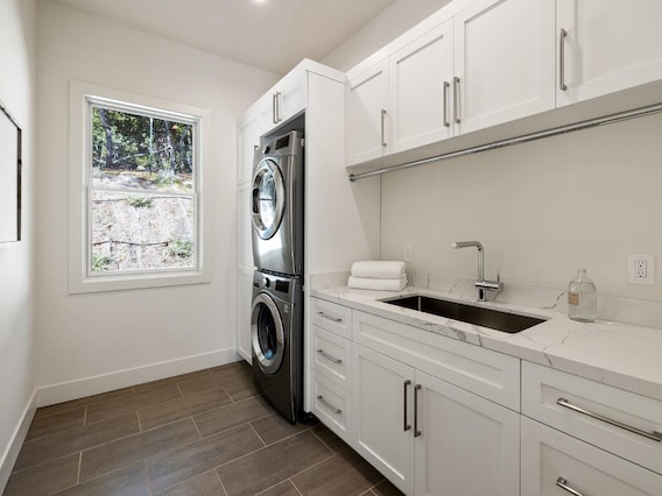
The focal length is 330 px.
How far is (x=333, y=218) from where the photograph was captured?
6.95 ft

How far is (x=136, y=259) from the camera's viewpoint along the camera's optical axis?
2.82 meters

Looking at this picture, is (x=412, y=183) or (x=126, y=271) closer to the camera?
(x=412, y=183)

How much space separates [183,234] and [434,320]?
2.47m

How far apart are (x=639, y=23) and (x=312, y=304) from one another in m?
1.82

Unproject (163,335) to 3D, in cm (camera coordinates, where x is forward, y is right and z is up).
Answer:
(284, -142, -75)

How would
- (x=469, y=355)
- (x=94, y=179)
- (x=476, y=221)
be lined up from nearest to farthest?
(x=469, y=355)
(x=476, y=221)
(x=94, y=179)

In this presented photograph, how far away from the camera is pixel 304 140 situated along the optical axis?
6.71 feet

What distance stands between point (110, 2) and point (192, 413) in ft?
9.69

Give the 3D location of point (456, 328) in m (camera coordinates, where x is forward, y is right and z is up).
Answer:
(1.18, 0.46, -0.30)

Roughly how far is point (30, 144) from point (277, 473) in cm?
251

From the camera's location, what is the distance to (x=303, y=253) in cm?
204

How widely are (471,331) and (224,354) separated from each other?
101 inches

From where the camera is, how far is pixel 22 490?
5.24 ft

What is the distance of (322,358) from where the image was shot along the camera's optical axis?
1.95 meters

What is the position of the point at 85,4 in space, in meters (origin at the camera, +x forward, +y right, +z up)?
(2.41, -1.76, 1.76)

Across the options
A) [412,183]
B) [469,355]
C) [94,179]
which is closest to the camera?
[469,355]

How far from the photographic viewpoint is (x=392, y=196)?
2303 millimetres

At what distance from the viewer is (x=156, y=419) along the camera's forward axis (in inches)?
86.2

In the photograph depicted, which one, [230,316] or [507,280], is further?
[230,316]

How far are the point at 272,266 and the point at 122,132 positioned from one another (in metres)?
1.77

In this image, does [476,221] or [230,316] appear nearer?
[476,221]

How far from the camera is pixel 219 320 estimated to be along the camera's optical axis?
3094mm
